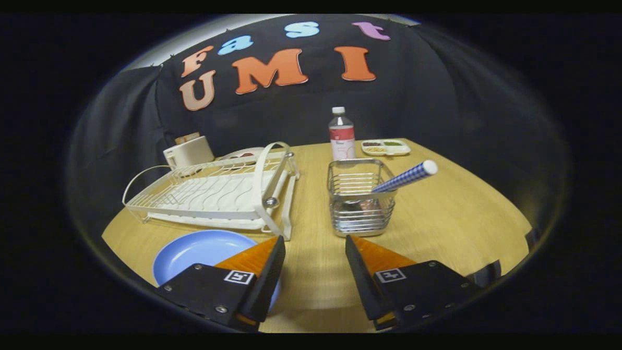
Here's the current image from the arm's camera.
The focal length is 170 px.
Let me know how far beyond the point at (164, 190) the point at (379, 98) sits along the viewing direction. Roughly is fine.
7 inches

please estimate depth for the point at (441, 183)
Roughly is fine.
12 inches

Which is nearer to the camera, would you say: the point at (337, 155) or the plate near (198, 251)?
The plate near (198, 251)

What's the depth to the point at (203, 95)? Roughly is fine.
26 inches

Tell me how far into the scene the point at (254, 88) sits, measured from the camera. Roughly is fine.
25 inches

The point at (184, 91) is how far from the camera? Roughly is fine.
25 inches

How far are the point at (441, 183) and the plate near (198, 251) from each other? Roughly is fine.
20 inches

